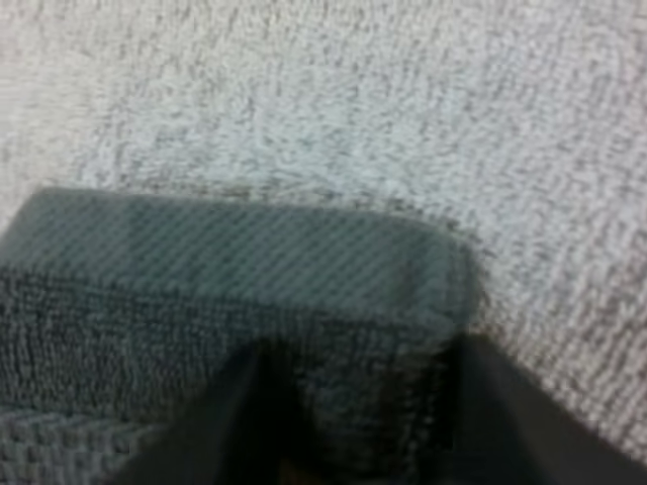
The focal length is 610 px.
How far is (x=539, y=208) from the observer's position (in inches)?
4.46

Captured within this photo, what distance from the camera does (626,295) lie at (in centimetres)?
10.8

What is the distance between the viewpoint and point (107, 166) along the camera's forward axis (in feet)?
0.491

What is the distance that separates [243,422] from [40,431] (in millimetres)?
63

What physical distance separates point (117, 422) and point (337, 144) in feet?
0.250

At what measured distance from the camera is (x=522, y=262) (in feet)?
0.374

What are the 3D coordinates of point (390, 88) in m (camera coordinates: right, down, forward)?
(0.012, -0.033, 0.124)

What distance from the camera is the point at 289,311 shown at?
122 millimetres

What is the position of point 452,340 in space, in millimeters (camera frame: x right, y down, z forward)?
(23, 17, 118)

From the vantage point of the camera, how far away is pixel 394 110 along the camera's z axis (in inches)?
4.88

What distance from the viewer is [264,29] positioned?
13.6cm

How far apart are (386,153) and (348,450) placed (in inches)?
2.38

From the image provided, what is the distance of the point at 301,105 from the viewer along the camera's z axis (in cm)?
13.1

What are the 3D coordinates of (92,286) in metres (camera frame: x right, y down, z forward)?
(-0.049, 0.007, 0.127)

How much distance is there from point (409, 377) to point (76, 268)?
0.072 metres

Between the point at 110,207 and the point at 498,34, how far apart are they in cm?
9.0

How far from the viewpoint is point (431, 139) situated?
0.121m

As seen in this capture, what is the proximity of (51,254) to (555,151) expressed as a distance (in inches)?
4.06
